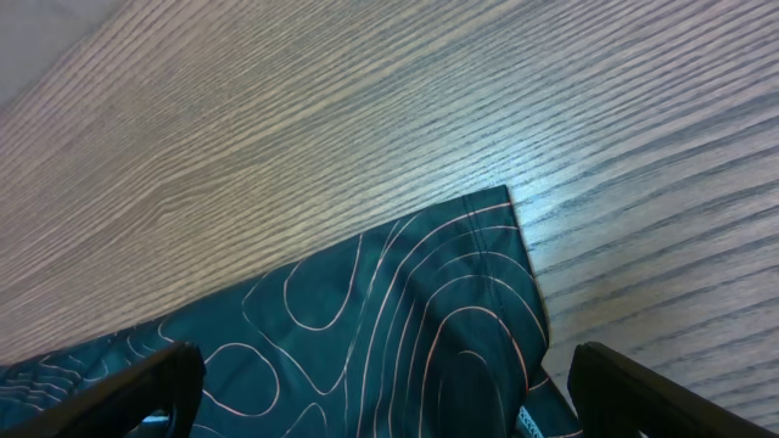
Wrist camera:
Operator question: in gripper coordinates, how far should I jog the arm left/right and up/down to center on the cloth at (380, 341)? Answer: left: 0.003 metres, then down: 0.069 metres
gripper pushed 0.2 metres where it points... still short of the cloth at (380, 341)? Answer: nope
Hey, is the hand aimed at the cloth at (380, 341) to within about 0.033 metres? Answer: nope
